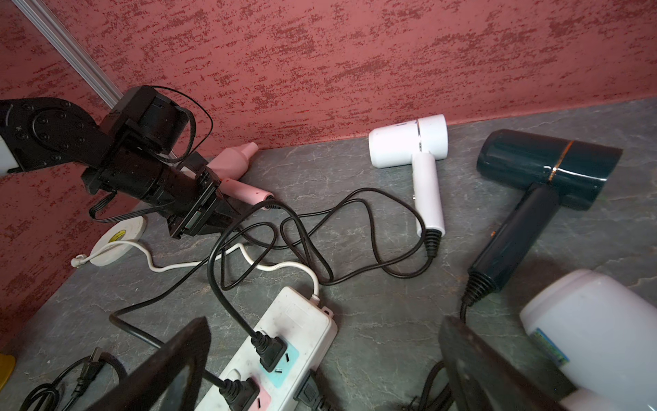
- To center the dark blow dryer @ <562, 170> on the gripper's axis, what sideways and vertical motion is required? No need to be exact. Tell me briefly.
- I'd say 26 centimeters to the right and 0 centimeters up.
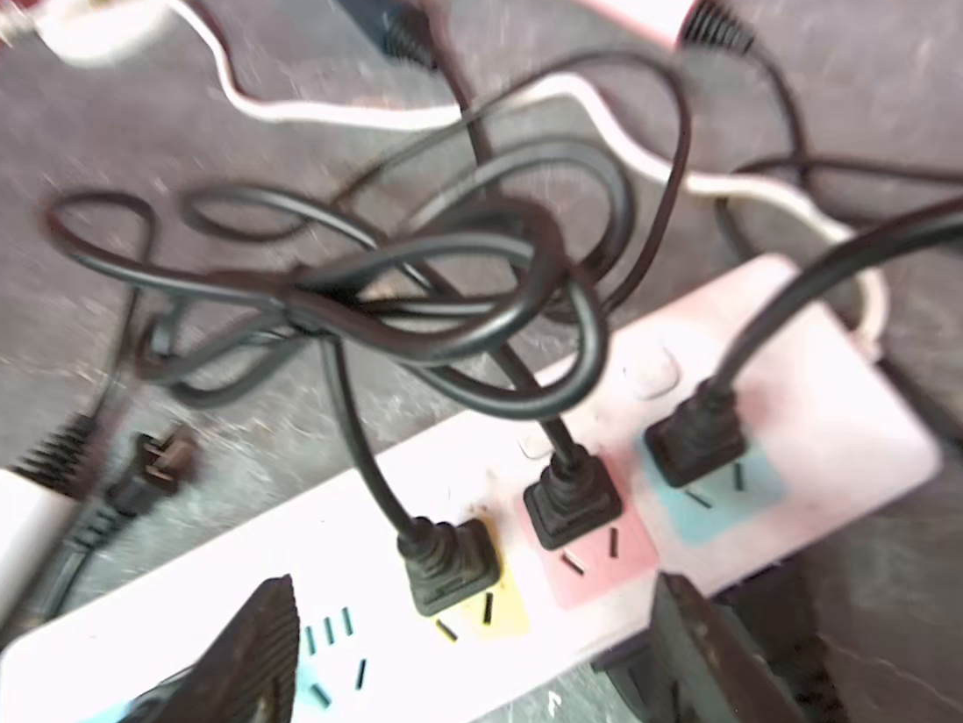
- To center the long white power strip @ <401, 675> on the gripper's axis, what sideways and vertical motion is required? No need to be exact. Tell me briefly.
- I'd say 2 centimeters to the left and 9 centimeters down.
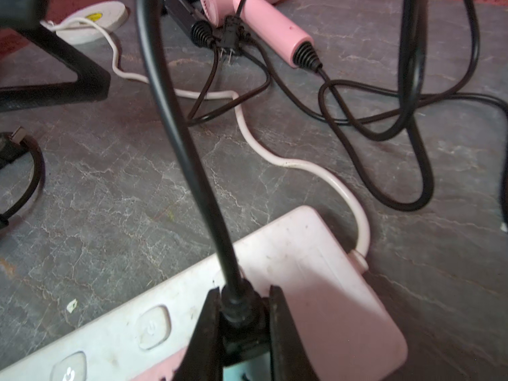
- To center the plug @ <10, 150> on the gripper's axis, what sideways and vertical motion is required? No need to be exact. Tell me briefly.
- I'd say 25 centimeters to the left and 1 centimeter up.
